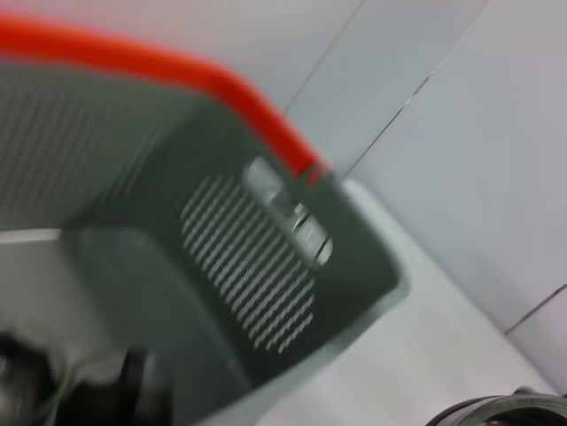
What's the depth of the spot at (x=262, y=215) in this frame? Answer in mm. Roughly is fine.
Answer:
477 millimetres
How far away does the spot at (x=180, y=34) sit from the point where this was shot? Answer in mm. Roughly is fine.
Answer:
434 millimetres
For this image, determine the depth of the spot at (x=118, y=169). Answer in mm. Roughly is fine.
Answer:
470 millimetres
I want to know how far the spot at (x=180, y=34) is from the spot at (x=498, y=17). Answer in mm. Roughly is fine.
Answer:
559 millimetres
